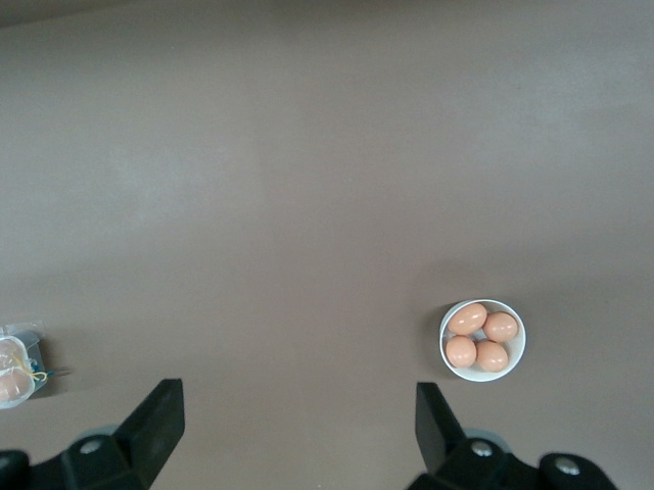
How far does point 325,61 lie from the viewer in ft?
1.804

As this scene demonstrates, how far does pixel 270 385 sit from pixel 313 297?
6.08 inches

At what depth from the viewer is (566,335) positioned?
1.922 ft

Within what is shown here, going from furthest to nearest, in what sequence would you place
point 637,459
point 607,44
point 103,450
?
point 637,459, point 607,44, point 103,450

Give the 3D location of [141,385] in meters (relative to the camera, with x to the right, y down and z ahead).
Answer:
(-0.293, 0.217, 0.612)

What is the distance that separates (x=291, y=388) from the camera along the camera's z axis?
0.607 meters

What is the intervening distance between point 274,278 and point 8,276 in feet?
1.338

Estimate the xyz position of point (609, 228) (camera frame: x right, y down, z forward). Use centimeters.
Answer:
(40.5, -2.7, 56.7)

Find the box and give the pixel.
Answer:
[13, 370]

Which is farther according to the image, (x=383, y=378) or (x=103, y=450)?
(x=383, y=378)

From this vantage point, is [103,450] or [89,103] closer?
[103,450]

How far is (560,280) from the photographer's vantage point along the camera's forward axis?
1.893 feet

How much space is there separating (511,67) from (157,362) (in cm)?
67.5

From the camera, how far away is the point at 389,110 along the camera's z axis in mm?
556

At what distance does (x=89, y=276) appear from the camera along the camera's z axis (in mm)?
595

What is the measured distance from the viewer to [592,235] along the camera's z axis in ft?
1.866

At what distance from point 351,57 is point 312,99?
0.257 ft

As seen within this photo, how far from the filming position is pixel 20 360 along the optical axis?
1.886 ft
